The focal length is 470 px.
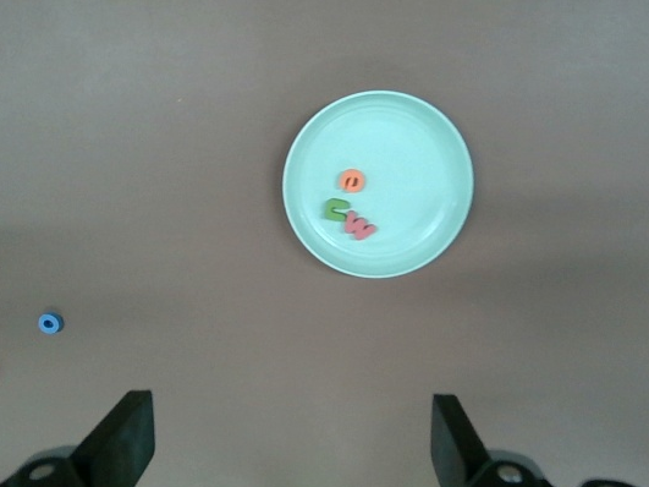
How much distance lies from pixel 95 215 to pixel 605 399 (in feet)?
2.135

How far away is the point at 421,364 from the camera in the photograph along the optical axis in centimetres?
57.7

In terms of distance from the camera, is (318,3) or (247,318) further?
(247,318)

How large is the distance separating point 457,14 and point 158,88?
0.319 metres

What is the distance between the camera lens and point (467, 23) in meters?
0.471

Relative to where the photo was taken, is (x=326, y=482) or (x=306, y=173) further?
(x=326, y=482)

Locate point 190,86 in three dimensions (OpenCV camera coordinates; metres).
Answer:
(-0.142, -0.166, 0.495)

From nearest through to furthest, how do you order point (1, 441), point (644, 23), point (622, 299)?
1. point (644, 23)
2. point (622, 299)
3. point (1, 441)

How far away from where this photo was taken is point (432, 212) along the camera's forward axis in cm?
52.1

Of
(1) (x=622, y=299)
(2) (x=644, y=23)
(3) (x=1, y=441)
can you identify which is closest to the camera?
(2) (x=644, y=23)

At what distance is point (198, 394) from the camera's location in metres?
0.596

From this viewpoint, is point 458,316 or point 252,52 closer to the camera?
point 252,52

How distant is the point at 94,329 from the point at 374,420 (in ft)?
1.189

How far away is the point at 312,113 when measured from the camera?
499 millimetres

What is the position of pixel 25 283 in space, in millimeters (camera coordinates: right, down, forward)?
(-355, 47, 560)

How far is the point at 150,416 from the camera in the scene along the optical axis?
0.154 metres

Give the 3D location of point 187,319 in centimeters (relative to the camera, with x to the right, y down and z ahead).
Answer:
(-16.4, 9.1, 56.9)

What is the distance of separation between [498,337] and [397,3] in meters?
0.390

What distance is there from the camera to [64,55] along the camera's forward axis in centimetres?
48.9

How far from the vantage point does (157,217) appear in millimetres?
535

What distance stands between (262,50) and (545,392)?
20.48 inches

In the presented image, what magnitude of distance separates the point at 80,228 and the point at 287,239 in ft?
0.783

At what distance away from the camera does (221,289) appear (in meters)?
0.557
